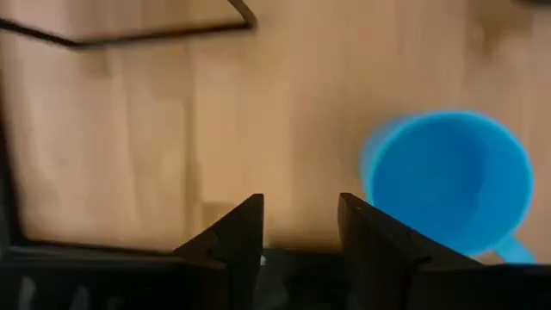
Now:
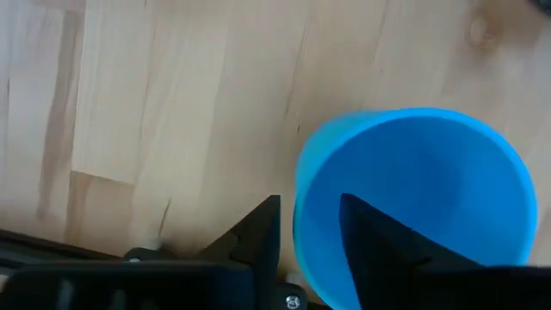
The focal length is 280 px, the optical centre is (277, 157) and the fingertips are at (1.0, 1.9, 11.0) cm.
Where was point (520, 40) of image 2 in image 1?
[517, 31]
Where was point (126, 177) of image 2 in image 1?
[240, 200]
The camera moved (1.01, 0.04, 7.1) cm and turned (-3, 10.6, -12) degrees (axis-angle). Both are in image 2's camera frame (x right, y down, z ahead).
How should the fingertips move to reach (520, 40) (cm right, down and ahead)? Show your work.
In image 1: (517, 31)
Lens distortion: small
Without the rotation = (517, 31) rotated by (3, -10.6, 12) degrees = (461, 73)
Shift in x = 461 - 520 = -59 px
Pixels from centre = 461 - 277 = 184 px
Depth = (focal length * move right - pixels from centre * move ahead) / shift = (280 * 1.01 - 184 * 7.1) / (-59) = (282.8 - 1306.4) / (-59) = -1023.6 / (-59) = 17.3 cm
Right of the camera ~ 15.2 cm
Down from the camera ~ -7.3 cm
Offset = (right, down, depth) - fingertips = (15.2, -7.3, 17.3) - (1.0, 1.9, 11.0) = (14.2, -9.2, 6.3) cm
Would closing now pinch that exact spot? no
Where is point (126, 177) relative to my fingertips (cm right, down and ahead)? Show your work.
In image 1: (240, 200)
Lens distortion: small
Without the rotation = (240, 200) rotated by (3, -10.6, 12) degrees = (179, 172)
Shift in x = 179 - 126 = 53 px
Pixels from centre = 179 - 277 = -98 px
Depth = (focal length * move right - pixels from centre * move ahead) / shift = (280 * 1.01 - (-98) * 7.1) / 53 = (282.8 - (-695.8)) / 53 = 978.6 / 53 = 18.5 cm
Right of the camera = (x - centre x) * depth / focal length = (126 - 277) * 18.5 / 280 = -10.0 cm
Down from the camera = (y - centre y) * depth / focal length = (177 - 157) * 18.5 / 280 = 1.3 cm
Offset = (right, down, depth) - fingertips = (-10.0, 1.3, 18.5) - (1.0, 1.9, 11.0) = (-11.0, -0.6, 7.5) cm
Would closing now pinch that exact spot? no
